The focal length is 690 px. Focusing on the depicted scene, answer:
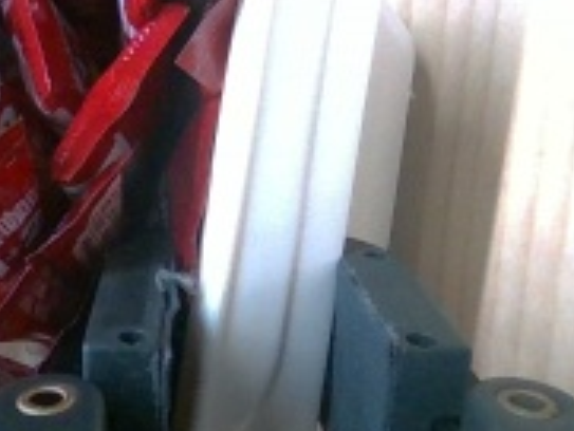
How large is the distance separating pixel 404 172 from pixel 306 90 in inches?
2.67

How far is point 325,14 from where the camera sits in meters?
0.09

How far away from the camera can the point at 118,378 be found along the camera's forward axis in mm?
72

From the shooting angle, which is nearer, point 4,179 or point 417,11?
point 4,179

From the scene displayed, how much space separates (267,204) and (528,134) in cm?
6.5

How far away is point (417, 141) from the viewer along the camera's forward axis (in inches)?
6.06

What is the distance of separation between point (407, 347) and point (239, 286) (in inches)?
0.89

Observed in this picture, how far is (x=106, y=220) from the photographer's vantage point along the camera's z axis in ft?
0.34

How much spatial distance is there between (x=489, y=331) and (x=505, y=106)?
42mm

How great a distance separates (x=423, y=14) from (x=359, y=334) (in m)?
0.10

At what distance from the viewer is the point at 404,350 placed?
7.4cm

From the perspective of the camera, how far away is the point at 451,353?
0.244 feet

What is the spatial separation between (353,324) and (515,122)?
6.7 centimetres

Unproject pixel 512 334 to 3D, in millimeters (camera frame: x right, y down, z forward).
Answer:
(39, 21, 126)

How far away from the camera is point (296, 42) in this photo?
9.1cm

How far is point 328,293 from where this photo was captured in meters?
0.09

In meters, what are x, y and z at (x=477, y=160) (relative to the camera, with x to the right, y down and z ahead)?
(0.036, -0.010, 0.142)

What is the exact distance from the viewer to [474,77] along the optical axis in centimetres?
14.8

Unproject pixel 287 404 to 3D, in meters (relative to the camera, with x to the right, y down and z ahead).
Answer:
(0.000, 0.025, 0.089)
